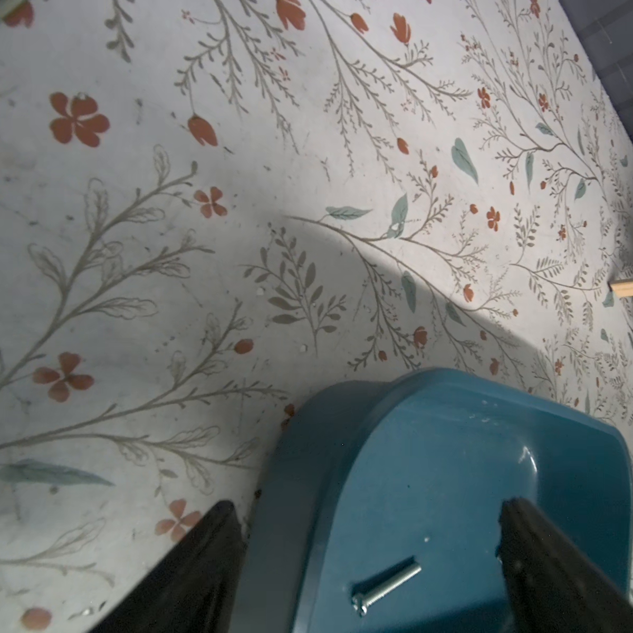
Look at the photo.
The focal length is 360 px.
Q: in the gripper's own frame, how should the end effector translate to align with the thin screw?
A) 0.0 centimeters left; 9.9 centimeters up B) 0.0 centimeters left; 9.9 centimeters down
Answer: B
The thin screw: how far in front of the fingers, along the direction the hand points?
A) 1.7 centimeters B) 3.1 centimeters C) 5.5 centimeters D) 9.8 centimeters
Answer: B
